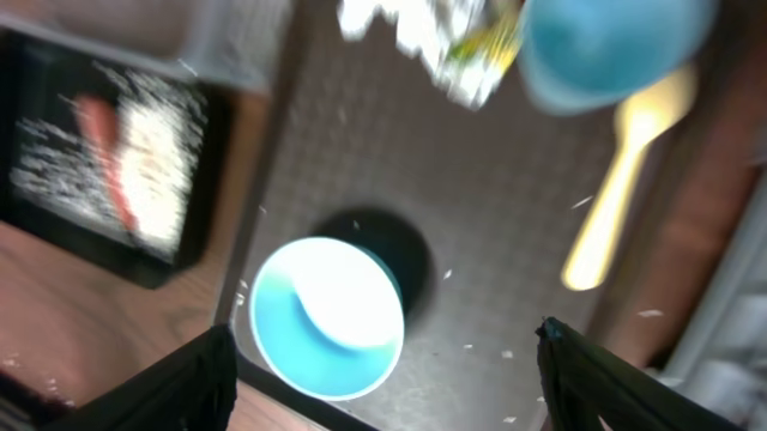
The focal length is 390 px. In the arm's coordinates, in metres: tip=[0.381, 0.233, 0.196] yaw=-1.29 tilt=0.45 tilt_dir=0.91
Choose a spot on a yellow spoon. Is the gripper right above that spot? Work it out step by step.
Yellow spoon: pixel (651, 111)
Where the gripper would land: (456, 242)
Offset right in the picture ≈ 0.122 m
Offset up in the picture ≈ 0.092 m
Picture right, in the arm's axes = (cos(yaw), sin(yaw)) = (cos(-1.29), sin(-1.29)) = (0.277, -0.961)
Picture up, in the arm's axes = (-sin(yaw), cos(yaw)) = (0.961, 0.277)
Move = offset right × picture right + offset up × picture up = 0.122 × (0.277, -0.961) + 0.092 × (0.961, 0.277) = (0.122, -0.092) m
Target = tip + move = (0.381, 0.233) + (0.122, -0.092) = (0.503, 0.141) m
Length of the move = √(0.122² + (-0.092)²) = 0.153 m
Lined up (within 0.02 m)? 0.153 ≥ 0.02, so no
